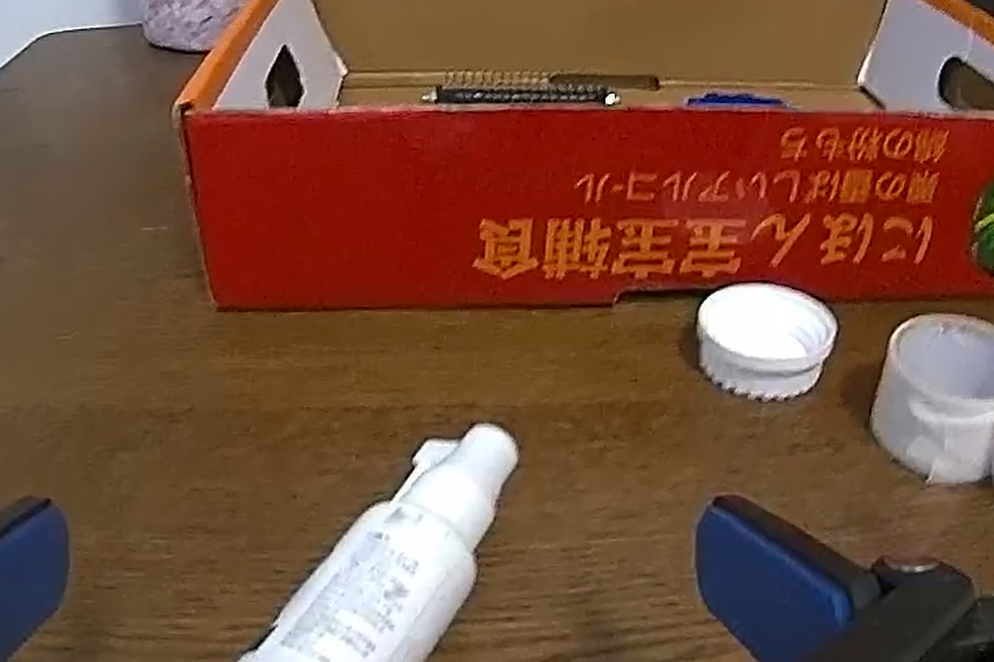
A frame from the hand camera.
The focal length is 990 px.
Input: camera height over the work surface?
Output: 6.6 inches
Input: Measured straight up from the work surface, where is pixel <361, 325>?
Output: 0.0 inches
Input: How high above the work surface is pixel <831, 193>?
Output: 1.7 inches
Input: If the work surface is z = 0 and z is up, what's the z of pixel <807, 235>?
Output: 1.1 inches
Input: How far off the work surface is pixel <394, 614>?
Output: 1.1 inches
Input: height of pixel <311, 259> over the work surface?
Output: 0.8 inches
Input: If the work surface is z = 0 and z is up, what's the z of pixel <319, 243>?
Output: 1.0 inches
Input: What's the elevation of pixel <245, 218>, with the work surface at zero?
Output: 1.4 inches
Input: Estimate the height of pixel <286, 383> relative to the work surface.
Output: 0.0 inches
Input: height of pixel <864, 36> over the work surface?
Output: 1.2 inches
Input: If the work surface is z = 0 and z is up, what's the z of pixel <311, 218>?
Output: 1.4 inches
